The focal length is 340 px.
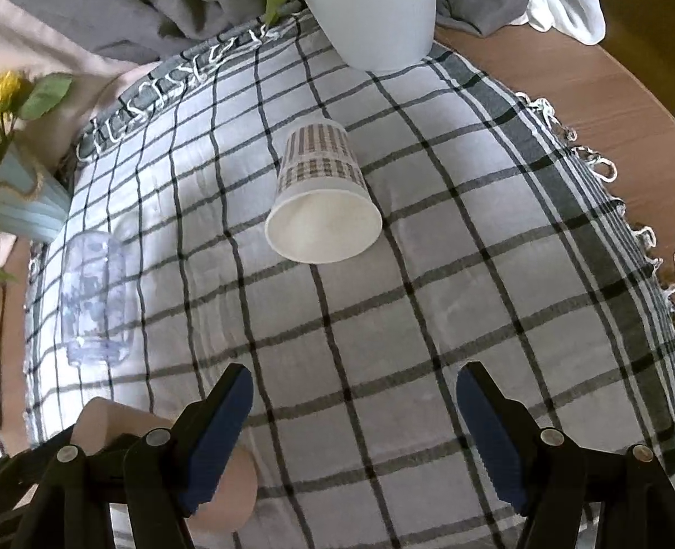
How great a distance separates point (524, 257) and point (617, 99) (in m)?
0.24

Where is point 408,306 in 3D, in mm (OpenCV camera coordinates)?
(46, 21, 219)

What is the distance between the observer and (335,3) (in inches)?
9.27

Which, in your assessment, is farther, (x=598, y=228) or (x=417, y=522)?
(x=598, y=228)

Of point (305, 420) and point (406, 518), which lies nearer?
point (406, 518)

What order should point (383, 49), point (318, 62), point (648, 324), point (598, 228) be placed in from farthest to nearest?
point (318, 62) → point (383, 49) → point (598, 228) → point (648, 324)

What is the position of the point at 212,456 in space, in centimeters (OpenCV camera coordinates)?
(-3.3, 4.7, 7.7)

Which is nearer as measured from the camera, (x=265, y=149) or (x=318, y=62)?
(x=265, y=149)

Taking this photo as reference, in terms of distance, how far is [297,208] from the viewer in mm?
201

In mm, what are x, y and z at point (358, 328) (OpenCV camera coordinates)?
(14, 35, 224)

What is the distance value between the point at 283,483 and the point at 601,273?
260 millimetres

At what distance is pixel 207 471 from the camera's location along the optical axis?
72 mm

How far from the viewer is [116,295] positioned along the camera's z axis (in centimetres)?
30.2

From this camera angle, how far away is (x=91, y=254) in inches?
11.08

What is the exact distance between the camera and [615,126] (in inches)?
8.73

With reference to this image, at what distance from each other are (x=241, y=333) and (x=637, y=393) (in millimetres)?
285

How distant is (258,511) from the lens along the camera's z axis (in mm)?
195

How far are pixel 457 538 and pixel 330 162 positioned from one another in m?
0.25

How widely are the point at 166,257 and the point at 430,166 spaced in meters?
0.25

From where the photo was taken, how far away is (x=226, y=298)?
0.26m

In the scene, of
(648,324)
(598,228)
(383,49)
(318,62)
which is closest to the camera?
(648,324)

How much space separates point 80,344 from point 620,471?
1.181 ft

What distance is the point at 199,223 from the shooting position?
304 millimetres
